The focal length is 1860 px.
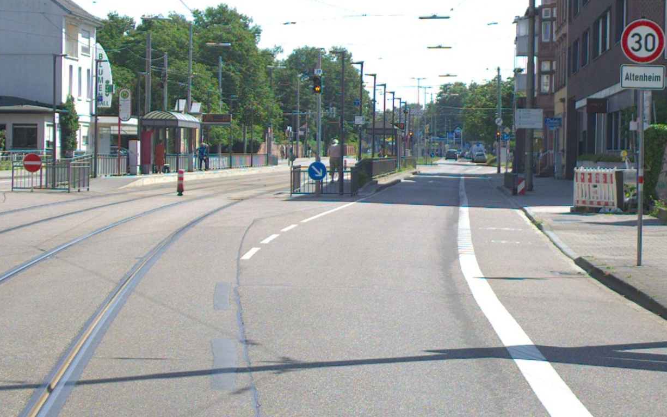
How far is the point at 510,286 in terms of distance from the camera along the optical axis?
22.1 m

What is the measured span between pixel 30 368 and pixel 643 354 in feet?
16.4

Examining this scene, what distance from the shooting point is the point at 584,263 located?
27.9 meters

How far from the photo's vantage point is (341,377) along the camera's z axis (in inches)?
493

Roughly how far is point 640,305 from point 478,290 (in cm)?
196

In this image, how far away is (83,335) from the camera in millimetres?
14951

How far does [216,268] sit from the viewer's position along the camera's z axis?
2336cm

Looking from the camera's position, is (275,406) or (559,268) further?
(559,268)

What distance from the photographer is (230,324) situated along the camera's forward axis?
16.3 metres

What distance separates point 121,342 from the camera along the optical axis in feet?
47.7

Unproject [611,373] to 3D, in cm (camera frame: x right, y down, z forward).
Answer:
(199, 117, 1333)

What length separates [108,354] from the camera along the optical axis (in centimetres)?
1355

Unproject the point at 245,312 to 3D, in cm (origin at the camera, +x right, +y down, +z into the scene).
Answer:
(-82, 96, 1744)

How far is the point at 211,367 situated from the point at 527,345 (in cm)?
321

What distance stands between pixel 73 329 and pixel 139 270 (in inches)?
288

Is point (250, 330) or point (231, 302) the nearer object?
point (250, 330)

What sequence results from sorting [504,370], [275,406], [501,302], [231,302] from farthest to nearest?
1. [501,302]
2. [231,302]
3. [504,370]
4. [275,406]

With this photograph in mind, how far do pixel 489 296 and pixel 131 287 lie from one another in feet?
12.8

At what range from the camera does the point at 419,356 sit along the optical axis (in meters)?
13.9

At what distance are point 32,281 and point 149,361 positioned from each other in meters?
7.71

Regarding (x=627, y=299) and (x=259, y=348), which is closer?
(x=259, y=348)

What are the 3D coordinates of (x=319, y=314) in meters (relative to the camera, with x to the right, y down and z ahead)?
(-0.12, 0.97, 17.07)

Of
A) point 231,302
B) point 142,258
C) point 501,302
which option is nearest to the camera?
point 231,302
